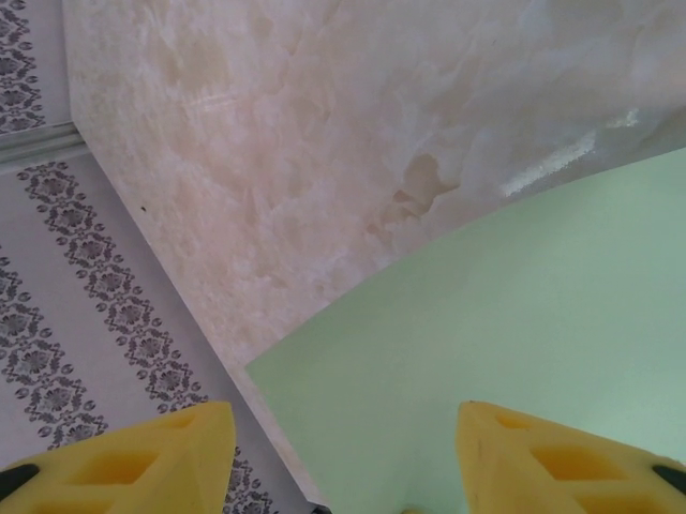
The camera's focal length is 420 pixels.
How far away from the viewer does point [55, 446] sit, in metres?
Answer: 0.553
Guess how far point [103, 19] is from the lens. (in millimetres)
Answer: 426
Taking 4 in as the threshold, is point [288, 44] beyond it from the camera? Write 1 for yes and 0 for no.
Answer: 1
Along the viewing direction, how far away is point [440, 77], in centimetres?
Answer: 19.7
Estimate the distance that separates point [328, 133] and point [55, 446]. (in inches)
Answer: 22.6
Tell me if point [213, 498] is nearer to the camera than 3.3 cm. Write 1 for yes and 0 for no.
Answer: 0
